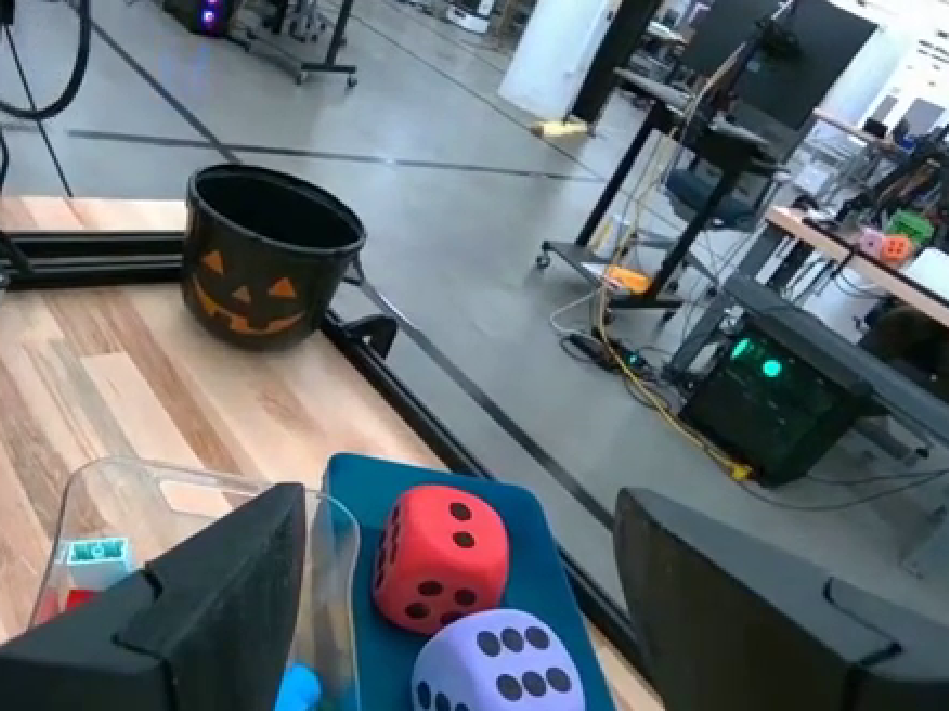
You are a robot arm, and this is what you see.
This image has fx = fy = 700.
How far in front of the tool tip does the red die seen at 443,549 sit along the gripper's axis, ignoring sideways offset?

Approx. 12.6 inches.

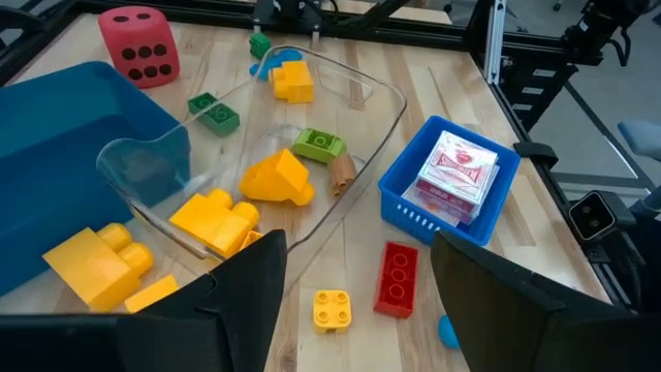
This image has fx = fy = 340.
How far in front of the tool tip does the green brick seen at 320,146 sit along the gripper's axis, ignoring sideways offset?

Approx. 11.8 inches.

